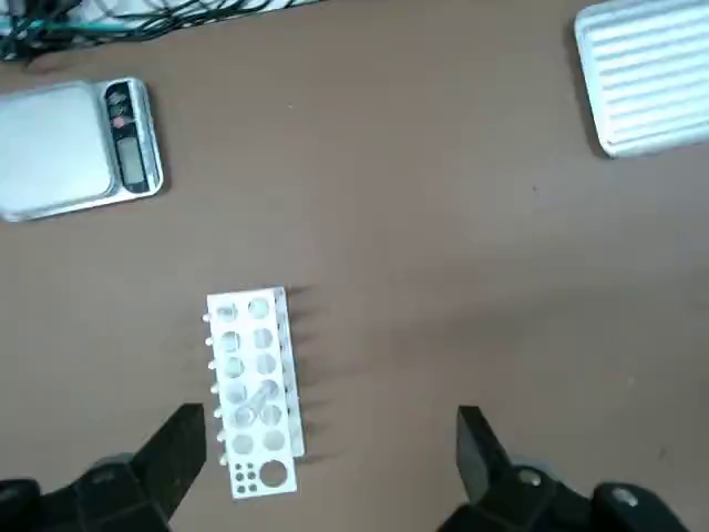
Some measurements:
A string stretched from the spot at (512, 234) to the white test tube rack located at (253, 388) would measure 15 in.
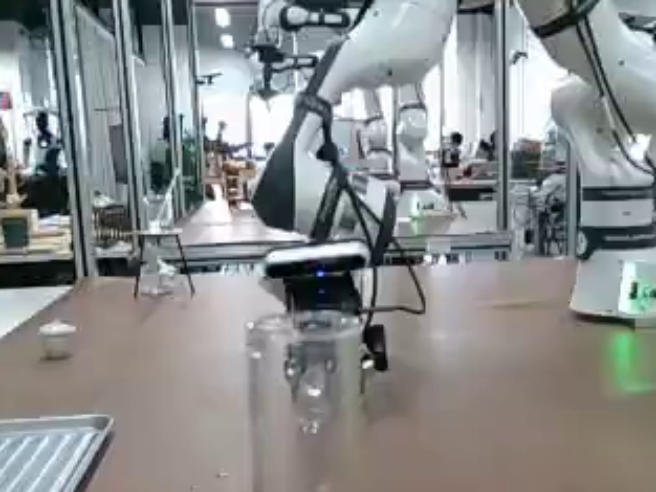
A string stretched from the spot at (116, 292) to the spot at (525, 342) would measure 37 in.
